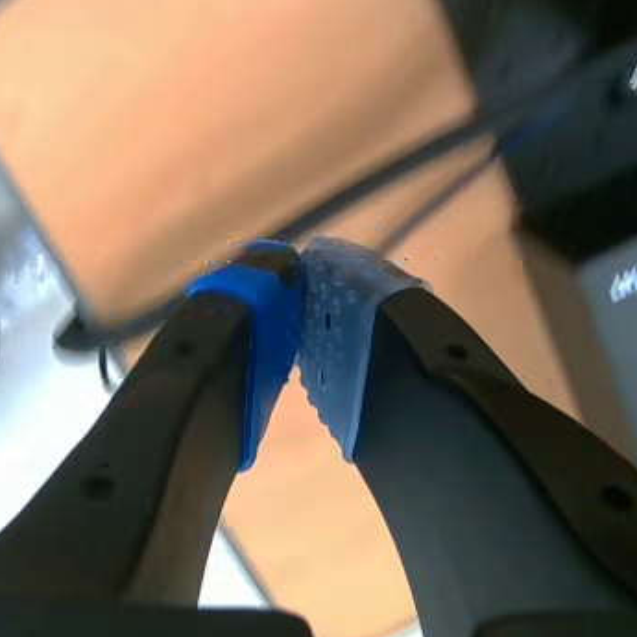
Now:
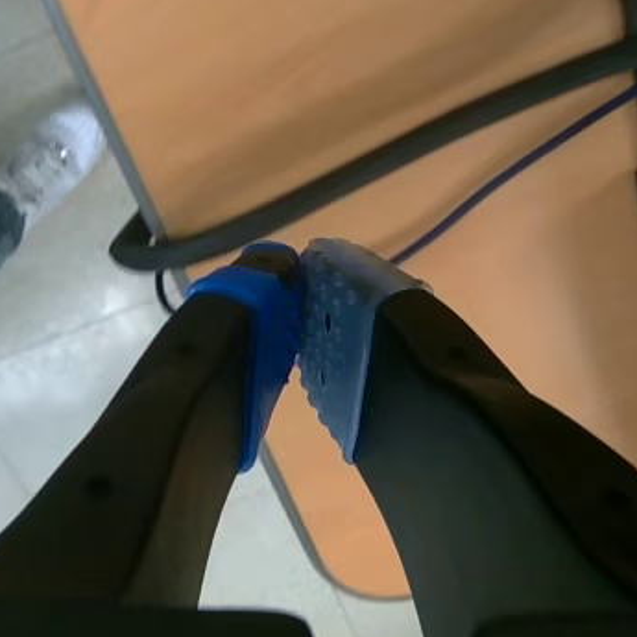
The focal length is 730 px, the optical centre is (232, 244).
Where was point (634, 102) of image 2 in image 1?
[499, 160]
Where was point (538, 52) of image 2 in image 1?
[405, 130]
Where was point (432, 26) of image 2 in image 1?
[310, 118]
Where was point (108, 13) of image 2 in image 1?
[27, 136]
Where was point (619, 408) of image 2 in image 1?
hidden
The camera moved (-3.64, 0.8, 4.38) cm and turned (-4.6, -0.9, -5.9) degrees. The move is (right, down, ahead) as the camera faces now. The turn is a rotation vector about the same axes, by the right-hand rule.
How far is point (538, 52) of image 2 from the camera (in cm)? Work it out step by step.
Match in image 1: (405, 130)
Lens distortion: small
Without the rotation = (405, 130) rotated by (4.6, 0.9, 5.9) degrees = (434, 88)
Shift in x = 434 - 538 = -104 px
Pixels from centre = 434 - 232 = 202 px
Depth = (focal length · move right - pixels from centre · move ahead) / shift = (730 · (-3.64) - 202 · 4.38) / (-104) = (-2657.2 - 884.76) / (-104) = -3541.96 / (-104) = 34.1 cm
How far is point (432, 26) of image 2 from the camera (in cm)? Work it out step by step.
Match in image 1: (310, 118)
Lens distortion: small
Without the rotation = (310, 118) rotated by (4.6, 0.9, 5.9) degrees = (339, 66)
Shift in x = 339 - 432 = -93 px
Pixels from centre = 339 - 232 = 107 px
Depth = (focal length · move right - pixels from centre · move ahead) / shift = (730 · (-3.64) - 107 · 4.38) / (-93) = (-2657.2 - 468.66) / (-93) = -3125.86 / (-93) = 33.6 cm
